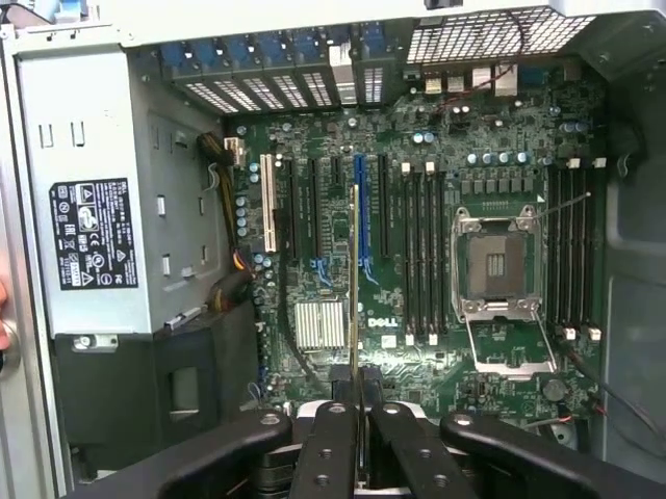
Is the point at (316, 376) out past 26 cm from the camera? yep
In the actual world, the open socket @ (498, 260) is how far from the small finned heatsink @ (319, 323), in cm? 16.8 cm
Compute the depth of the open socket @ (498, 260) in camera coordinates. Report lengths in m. 0.357 m
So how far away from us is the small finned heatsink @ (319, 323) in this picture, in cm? 37.5 cm
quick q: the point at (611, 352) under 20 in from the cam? yep
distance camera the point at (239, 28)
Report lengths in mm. 213 mm
